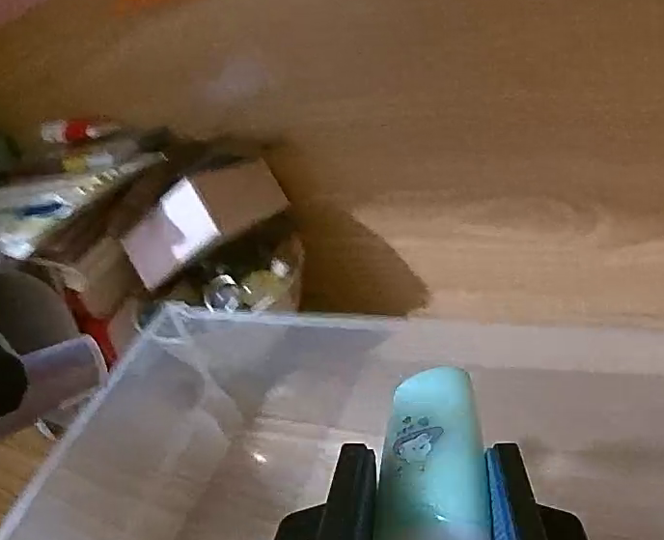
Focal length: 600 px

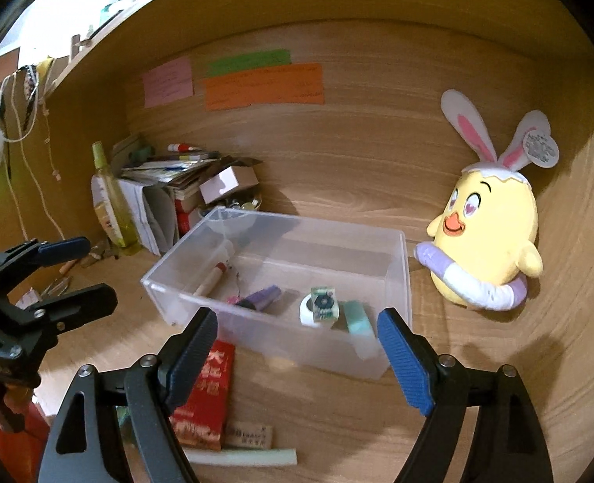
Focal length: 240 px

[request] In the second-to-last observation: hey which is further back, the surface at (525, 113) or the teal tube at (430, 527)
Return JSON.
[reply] {"result": "surface at (525, 113)"}
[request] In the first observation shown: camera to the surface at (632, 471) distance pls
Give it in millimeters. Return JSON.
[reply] {"result_mm": 224}
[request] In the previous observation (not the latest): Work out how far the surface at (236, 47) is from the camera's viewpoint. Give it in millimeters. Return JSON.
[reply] {"result_mm": 319}
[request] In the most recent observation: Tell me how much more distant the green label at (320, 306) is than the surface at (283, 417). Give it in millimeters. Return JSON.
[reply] {"result_mm": 57}
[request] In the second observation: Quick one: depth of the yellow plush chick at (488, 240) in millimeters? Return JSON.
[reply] {"result_mm": 189}
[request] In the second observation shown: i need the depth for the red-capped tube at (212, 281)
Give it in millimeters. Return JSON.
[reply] {"result_mm": 302}
